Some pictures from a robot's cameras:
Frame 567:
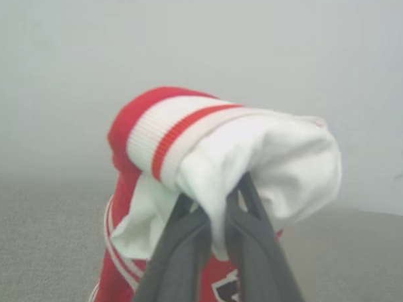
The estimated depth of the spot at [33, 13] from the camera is 0.486 meters.
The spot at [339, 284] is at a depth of 0.418 meters.
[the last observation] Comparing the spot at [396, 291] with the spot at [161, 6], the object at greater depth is the spot at [161, 6].
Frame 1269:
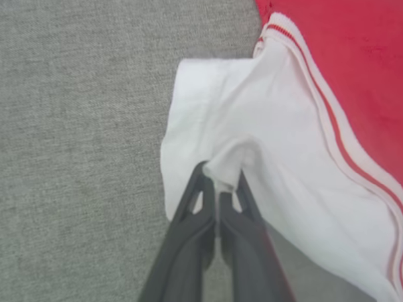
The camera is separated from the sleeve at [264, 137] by 0.149 meters.
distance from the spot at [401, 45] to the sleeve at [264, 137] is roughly 0.103 meters
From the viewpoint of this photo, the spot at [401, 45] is 0.173 meters away.
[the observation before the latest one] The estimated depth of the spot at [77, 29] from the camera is 0.507 meters.
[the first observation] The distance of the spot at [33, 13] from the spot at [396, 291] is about 0.656 meters.
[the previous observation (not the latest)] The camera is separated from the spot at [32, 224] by 0.401 meters.
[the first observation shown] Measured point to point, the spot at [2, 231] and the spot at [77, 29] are 0.308 meters apart.
